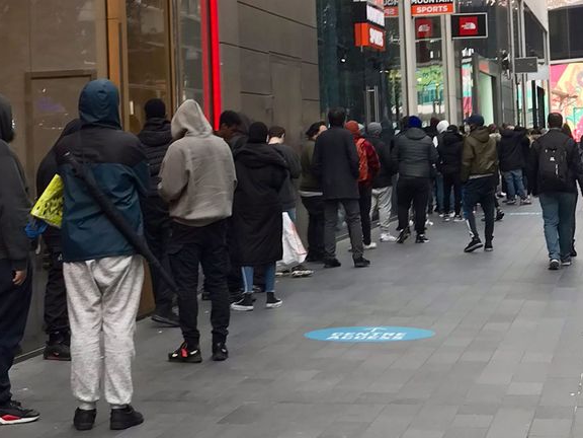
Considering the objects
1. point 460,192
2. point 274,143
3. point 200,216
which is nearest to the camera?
point 200,216

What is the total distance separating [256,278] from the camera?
1256 cm

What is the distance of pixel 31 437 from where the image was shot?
6.57 meters

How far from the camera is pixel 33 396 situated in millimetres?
7698

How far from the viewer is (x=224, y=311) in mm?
8805

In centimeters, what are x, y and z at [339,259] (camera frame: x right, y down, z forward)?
(62, 52, 1593)

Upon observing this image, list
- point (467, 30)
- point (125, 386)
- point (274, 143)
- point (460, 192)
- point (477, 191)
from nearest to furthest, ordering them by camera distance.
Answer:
point (125, 386) → point (274, 143) → point (477, 191) → point (460, 192) → point (467, 30)

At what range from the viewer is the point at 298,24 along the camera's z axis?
17161mm

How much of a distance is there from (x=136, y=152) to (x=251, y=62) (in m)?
8.47

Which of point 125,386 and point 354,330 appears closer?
point 125,386

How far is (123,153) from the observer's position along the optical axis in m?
6.71

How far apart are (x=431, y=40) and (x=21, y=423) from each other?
2343 centimetres

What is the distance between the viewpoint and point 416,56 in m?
28.1

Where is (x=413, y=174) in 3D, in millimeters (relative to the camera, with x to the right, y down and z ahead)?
(1711, -618, 17206)

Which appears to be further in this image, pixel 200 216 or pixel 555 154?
pixel 555 154

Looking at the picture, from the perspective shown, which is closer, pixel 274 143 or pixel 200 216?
pixel 200 216

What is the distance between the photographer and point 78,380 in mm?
6648

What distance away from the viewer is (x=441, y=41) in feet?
101

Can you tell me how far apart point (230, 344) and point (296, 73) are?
8088mm

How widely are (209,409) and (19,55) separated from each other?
4.01m

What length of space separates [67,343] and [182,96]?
4.29 meters

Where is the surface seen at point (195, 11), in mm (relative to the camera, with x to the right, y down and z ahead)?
(-1050, -2272, 13421)

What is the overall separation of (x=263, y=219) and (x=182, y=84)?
281cm
